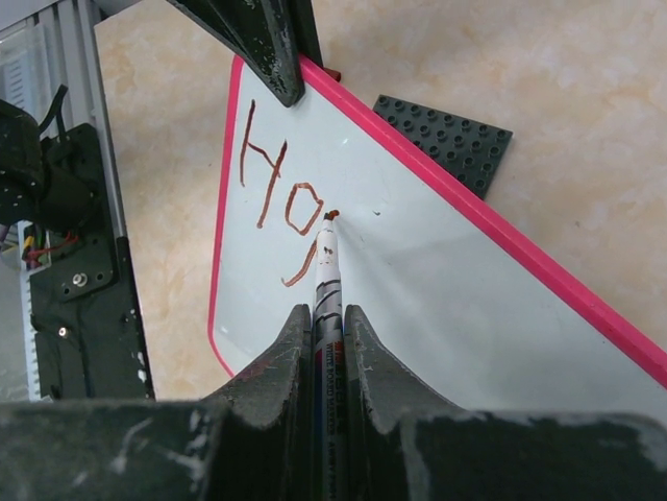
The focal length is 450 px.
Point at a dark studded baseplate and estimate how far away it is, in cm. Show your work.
Position in the image: (466, 145)
Endpoints: (373, 108), (497, 166)
Size in pixels = sqrt((497 - 373)^2 + (166 - 108)^2) = 137 px
True size ≈ 12.6 cm
Distance = focal length * true size / size in pixels = 450 * 12.6 / 137 = 41.4 cm
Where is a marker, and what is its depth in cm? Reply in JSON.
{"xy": [330, 412], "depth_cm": 9.9}
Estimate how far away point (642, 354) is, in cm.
12.1
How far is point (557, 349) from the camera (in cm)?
13.7
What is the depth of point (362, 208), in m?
0.178
